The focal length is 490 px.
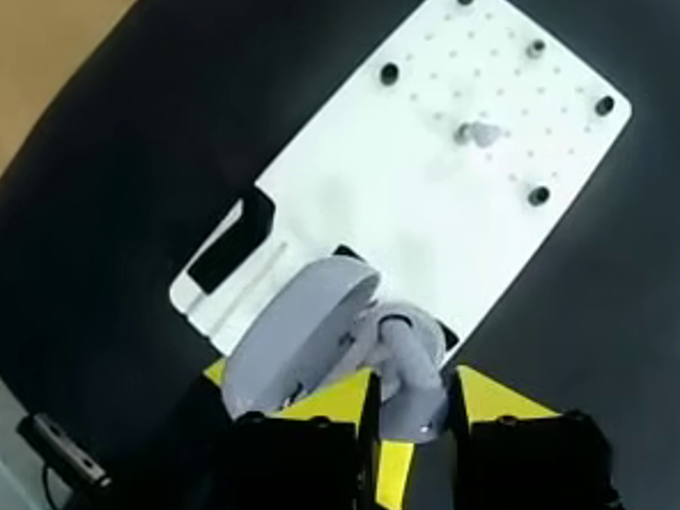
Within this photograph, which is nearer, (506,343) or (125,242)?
(506,343)

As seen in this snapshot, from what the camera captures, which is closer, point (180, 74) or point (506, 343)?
point (506, 343)

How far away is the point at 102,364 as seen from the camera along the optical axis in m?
0.313

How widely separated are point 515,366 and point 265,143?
212 mm

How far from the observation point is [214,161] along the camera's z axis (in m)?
0.309

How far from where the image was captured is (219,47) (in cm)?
31.3

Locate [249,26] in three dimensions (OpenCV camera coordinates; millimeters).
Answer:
(-69, -156, 311)

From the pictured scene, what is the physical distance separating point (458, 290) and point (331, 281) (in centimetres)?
19.4

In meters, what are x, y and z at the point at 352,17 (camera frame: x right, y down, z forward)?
(0.004, -0.161, 0.304)

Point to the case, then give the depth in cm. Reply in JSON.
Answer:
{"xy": [308, 329], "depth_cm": 10.6}

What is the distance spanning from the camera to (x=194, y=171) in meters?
0.310

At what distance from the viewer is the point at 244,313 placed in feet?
0.975

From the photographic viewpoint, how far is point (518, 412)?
8.7cm

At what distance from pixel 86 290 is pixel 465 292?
0.853 ft

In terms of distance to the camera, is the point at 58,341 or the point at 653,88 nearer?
the point at 653,88

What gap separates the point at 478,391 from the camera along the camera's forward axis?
0.312ft

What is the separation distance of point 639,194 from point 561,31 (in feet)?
0.422

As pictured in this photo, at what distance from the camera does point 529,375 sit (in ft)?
0.935
